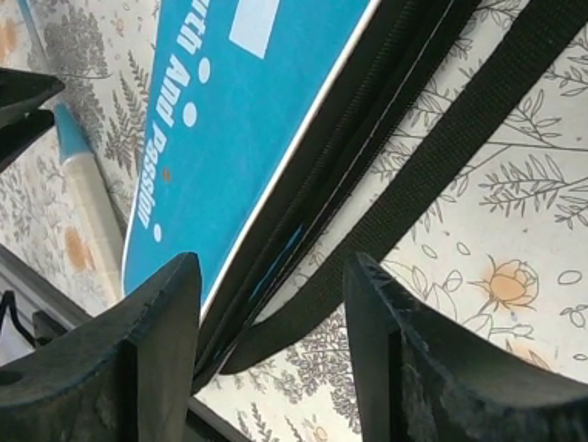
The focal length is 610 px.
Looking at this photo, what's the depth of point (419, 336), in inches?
3.7
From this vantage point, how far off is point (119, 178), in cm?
42.5
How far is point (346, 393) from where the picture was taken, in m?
0.296
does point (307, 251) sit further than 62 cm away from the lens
no
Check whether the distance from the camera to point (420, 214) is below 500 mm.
yes
